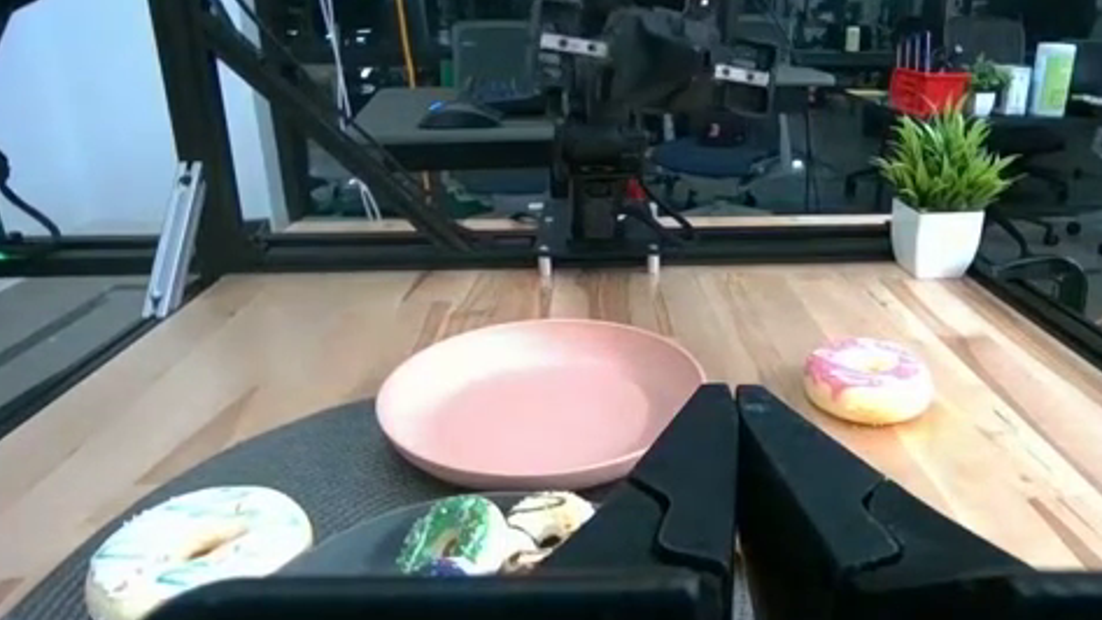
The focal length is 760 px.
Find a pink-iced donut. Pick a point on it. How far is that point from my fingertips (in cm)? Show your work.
Where the fingertips would meet: at (736, 414), depth ~ 10.9 cm
Pink-iced donut: at (870, 385), depth ~ 47.7 cm
Ahead = object depth - fingertip depth = 47.7 - 10.9 = 36.8 cm
Right of the fingertips ~ 12.0 cm
Down from the fingertips ~ 4.5 cm
Straight-line distance = sqrt(ahead**2 + right**2 + down**2) = sqrt(36.8**2 + 12.0**2 + 4.5**2) = 39.0 cm
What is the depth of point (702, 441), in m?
0.08
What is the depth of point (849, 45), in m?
3.47
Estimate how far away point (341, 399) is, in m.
0.50
